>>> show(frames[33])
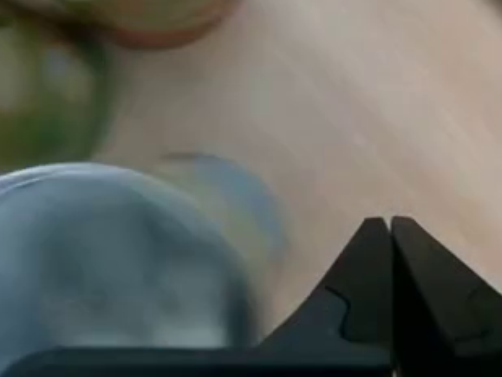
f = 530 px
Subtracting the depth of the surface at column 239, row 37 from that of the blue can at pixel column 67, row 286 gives -87 millimeters.
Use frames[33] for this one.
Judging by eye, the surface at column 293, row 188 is 193 millimeters from the camera.
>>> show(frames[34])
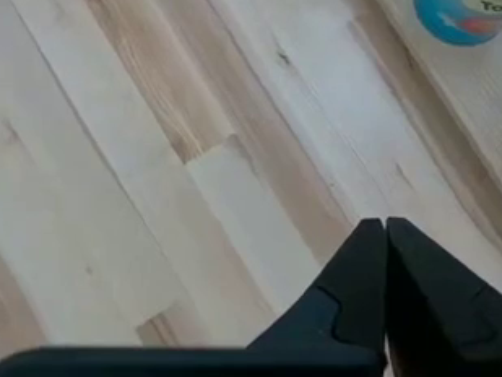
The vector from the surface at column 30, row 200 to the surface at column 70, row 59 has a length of 104 millimeters.
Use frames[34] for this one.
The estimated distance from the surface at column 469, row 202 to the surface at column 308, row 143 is 127 millimeters.
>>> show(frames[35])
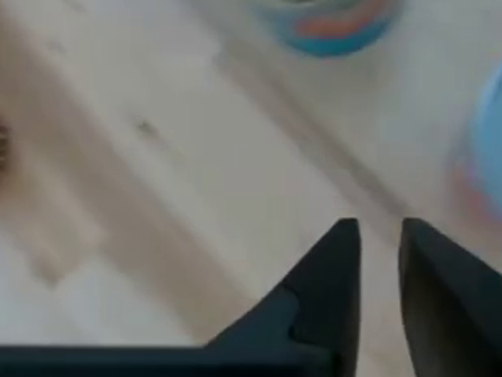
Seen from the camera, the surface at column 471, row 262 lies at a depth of 80 millimeters.
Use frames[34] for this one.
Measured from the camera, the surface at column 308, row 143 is 384 millimeters away.
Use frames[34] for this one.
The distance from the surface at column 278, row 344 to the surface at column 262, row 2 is 364 millimeters.
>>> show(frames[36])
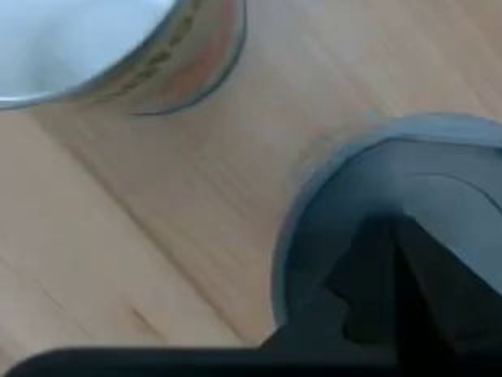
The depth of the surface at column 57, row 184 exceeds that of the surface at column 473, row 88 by 60 millimeters.
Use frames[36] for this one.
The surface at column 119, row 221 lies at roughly 238 millimeters from the camera.
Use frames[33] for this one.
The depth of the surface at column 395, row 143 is 188 millimeters.
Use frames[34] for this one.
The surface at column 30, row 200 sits 398 millimeters from the camera.
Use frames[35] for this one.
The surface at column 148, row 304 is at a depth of 304 millimeters.
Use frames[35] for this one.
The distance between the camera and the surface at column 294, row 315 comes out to 67 millimeters.
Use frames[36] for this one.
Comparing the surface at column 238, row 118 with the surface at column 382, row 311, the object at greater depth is the surface at column 238, row 118.
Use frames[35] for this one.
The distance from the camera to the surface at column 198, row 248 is 297 millimeters.
